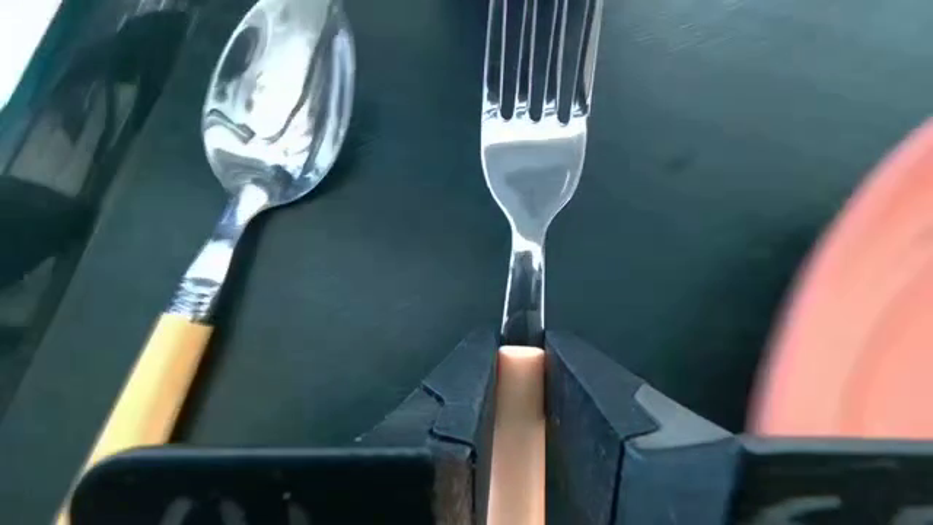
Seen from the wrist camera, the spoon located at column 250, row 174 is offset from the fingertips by 7.5 cm left.
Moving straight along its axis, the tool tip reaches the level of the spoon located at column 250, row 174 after 4.0 cm.
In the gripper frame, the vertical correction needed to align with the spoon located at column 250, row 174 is 3.2 cm up.
